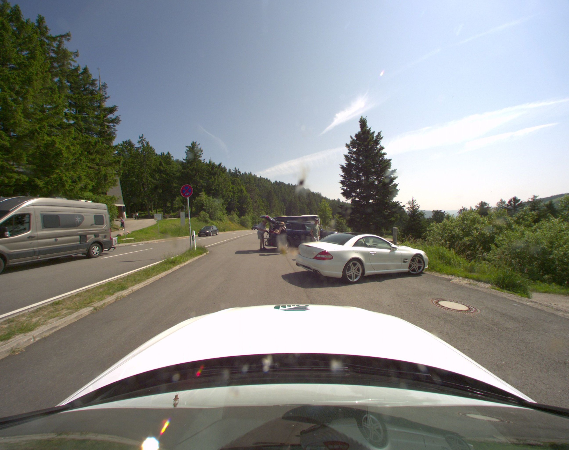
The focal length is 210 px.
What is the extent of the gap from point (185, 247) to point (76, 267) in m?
6.26

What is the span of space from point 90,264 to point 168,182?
205 feet

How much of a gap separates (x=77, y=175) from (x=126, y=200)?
42843 mm

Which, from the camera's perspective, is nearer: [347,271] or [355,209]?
[347,271]

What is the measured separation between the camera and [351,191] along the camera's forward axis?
70.1ft

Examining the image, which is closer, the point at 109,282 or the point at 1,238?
the point at 109,282

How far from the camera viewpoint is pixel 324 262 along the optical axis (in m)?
5.46

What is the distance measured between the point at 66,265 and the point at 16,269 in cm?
133

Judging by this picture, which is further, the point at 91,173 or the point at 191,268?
the point at 91,173

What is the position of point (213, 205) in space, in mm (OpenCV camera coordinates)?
(-17631, -4110, 50058)

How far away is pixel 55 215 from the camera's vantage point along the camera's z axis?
27.6ft

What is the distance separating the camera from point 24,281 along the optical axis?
584 centimetres

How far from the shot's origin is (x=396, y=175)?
704 inches

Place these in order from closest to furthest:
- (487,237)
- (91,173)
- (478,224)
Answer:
(487,237) → (478,224) → (91,173)

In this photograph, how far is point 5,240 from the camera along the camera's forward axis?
22.3 ft

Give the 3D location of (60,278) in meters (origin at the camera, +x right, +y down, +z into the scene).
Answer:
(-6.61, 1.56, 6.16)

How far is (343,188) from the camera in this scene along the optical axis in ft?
65.2

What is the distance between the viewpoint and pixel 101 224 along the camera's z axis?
1059 centimetres

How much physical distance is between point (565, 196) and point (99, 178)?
40115 mm

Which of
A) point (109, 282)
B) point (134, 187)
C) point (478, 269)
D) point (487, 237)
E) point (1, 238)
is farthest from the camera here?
point (134, 187)

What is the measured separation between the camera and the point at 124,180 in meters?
56.2

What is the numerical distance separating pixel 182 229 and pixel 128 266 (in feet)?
85.9

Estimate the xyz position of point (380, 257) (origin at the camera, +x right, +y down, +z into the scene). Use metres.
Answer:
(2.63, 0.94, 6.07)
